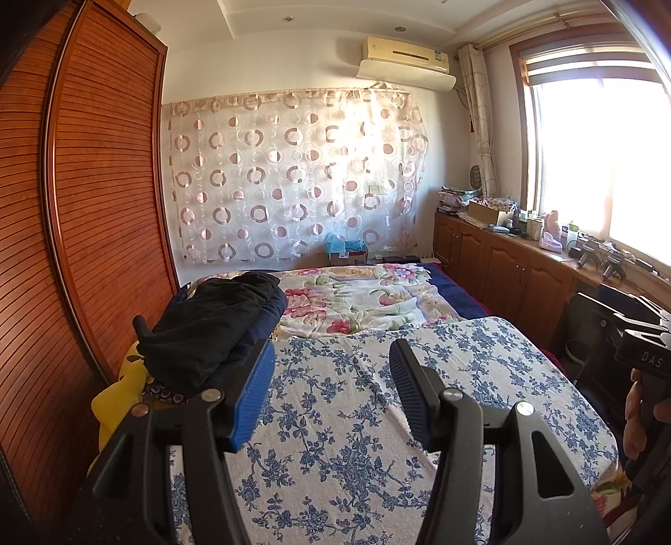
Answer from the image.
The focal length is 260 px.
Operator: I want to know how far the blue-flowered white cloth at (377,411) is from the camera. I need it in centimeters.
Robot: 33 centimeters
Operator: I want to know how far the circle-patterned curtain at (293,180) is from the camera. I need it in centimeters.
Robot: 195 centimeters
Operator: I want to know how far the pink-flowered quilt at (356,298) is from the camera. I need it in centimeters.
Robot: 124 centimeters
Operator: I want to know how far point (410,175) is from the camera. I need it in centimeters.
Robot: 205 centimeters
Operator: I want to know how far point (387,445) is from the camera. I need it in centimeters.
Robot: 28 centimeters
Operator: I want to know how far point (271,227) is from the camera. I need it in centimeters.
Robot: 206 centimeters
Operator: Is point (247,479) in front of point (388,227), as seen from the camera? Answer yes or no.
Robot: yes
